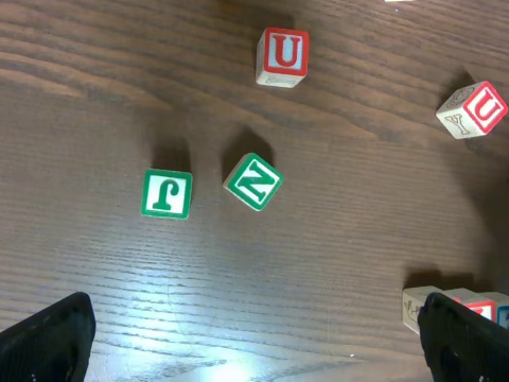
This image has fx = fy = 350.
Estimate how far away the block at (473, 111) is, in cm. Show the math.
Actual size ≈ 4.1 cm
Edges: (455, 91), (489, 130)
Apparent size = √((489 − 455)² + (130 − 91)²) = 52 px
Depth = focal length × actual size ÷ apparent size = 350 × 4.1 ÷ 52 = 27.6 cm
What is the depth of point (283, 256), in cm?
26.7
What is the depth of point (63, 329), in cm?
8.3
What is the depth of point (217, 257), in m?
0.259
